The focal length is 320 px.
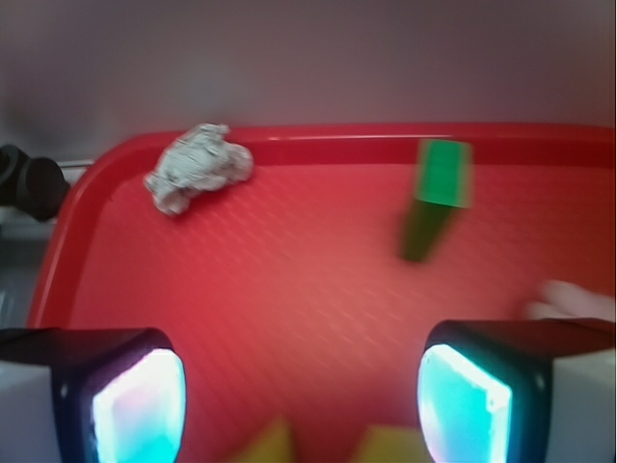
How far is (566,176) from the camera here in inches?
6.71

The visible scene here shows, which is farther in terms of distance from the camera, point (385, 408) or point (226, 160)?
point (226, 160)

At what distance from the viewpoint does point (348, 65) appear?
0.519ft

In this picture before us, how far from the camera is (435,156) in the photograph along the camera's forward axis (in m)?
0.12

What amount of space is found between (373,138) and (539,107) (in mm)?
92

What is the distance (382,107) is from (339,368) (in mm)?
144

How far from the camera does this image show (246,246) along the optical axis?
18.9 centimetres

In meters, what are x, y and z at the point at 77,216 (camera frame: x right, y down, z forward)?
(-0.139, -0.013, 0.198)

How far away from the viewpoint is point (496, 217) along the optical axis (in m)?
0.17

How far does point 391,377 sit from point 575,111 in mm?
176

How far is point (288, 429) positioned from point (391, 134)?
6.49 inches

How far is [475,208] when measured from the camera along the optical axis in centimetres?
17.3

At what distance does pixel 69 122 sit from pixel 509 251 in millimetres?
291

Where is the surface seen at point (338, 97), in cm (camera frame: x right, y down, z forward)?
(2.6, -7.8, 17.7)

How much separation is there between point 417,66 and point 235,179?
0.392ft

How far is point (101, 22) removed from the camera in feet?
0.48

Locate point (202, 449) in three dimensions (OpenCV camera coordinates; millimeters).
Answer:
(-45, 107, 153)

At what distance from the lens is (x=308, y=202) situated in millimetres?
193

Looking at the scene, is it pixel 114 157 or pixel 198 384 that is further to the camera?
pixel 114 157

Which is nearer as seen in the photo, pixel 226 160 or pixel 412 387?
pixel 412 387

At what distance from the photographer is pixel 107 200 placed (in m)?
0.22
